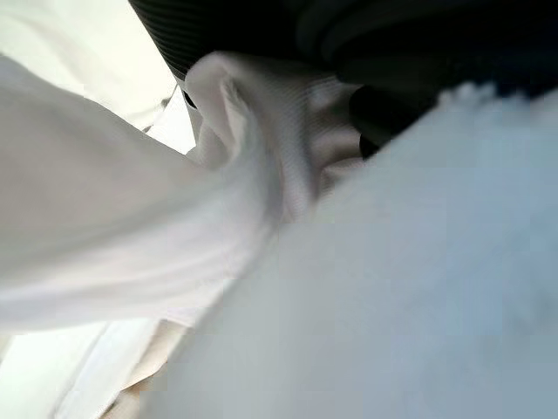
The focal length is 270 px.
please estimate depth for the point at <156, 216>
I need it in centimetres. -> 8.6 centimetres
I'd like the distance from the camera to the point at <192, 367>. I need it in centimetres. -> 7.0 centimetres
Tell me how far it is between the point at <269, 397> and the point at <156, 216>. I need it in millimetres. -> 61 millimetres
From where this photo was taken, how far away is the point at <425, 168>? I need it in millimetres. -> 53 millimetres
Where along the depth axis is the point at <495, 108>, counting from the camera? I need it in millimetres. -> 49 millimetres
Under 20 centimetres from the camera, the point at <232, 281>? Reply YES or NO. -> YES
